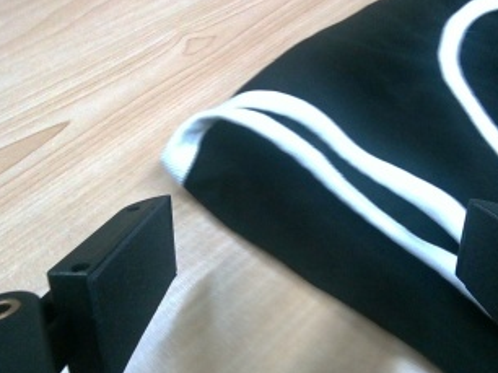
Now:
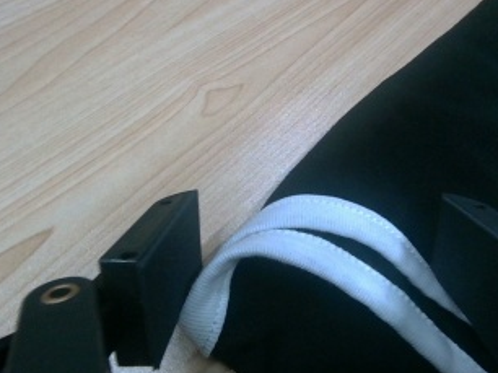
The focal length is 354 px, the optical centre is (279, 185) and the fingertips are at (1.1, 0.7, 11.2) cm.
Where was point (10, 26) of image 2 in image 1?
out of view
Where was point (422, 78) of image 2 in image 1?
[351, 32]
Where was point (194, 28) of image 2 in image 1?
out of view
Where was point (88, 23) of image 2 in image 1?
out of view
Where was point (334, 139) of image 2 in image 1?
[284, 59]
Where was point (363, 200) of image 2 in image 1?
[300, 94]
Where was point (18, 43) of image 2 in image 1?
out of view
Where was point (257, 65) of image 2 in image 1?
[228, 24]
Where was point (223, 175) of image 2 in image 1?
[199, 92]
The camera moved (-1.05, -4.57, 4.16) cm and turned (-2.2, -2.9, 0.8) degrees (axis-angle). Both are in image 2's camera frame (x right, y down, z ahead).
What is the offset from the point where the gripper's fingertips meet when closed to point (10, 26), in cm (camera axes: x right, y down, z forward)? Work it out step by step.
In image 1: out of view, so can't triangulate
Estimated depth ~ 16.3 cm
Right of the camera ~ -12.6 cm
Down from the camera ~ -7.4 cm
From the fingertips = (right, down, depth) - fingertips = (-12.6, -7.4, 16.3) - (1.1, 0.7, 11.2) = (-13.7, -8.1, 5.1) cm
If I closed now, would that point be between the fingertips? no
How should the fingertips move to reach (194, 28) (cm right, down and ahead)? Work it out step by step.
In image 1: out of view, so can't triangulate
Estimated depth ~ 16.4 cm
Right of the camera = (x - centre x) * depth / focal length = (194 - 279) * 16.4 / 354 = -3.9 cm
Down from the camera = (y - centre y) * depth / focal length = (28 - 185) * 16.4 / 354 = -7.3 cm
From the fingertips = (right, down, depth) - fingertips = (-3.9, -7.3, 16.4) - (1.1, 0.7, 11.2) = (-5.0, -8.0, 5.2) cm
If I closed now, would that point be between the fingertips? no
